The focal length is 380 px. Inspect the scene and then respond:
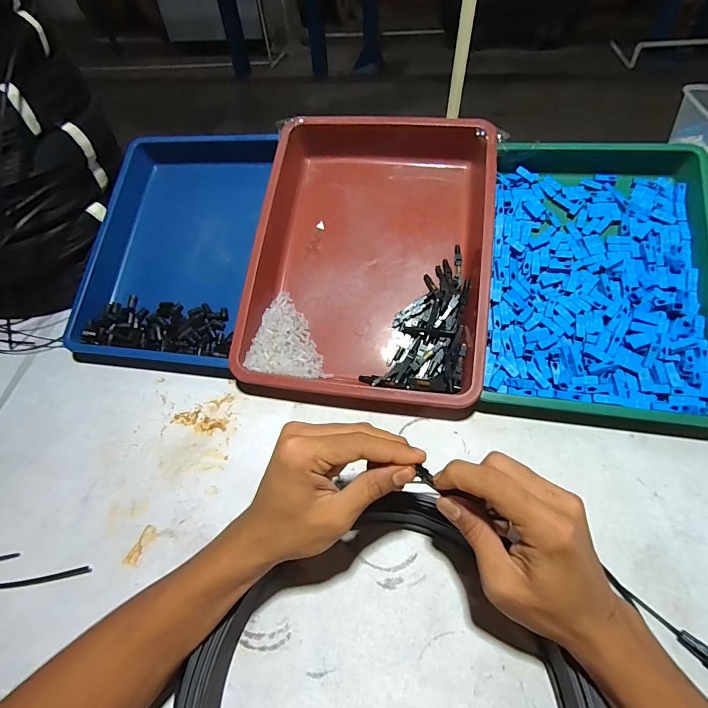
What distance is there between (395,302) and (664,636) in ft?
1.20

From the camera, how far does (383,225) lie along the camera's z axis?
0.50 m

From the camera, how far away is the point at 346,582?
0.31 metres

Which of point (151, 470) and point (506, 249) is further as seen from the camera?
point (506, 249)

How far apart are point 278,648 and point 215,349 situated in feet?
1.02

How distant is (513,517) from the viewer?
8.62 inches

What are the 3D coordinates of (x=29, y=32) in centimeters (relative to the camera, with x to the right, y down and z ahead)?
(-35.0, -34.6, 41.2)

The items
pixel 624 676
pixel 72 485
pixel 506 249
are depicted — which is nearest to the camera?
pixel 624 676

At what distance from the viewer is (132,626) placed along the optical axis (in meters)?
0.24

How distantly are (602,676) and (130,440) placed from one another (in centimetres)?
43.2

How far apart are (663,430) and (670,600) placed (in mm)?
157

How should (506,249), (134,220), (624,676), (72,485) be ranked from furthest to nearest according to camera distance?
(134,220)
(506,249)
(72,485)
(624,676)

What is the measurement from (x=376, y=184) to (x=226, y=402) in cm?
34.1

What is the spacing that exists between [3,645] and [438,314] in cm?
47.7

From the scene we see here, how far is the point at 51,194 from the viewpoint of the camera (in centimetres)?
45.8

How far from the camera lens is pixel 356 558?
32.5 centimetres

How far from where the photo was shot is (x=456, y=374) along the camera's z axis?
0.41 meters

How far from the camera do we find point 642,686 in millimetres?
209

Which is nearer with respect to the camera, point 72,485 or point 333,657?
point 333,657

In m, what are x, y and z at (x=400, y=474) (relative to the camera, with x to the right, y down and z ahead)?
(0.030, 0.079, 0.251)

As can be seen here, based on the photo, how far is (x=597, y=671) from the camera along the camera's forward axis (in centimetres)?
21.4

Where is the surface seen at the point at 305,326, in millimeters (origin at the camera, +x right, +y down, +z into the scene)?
(-59, -34, 466)

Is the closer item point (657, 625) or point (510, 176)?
point (657, 625)
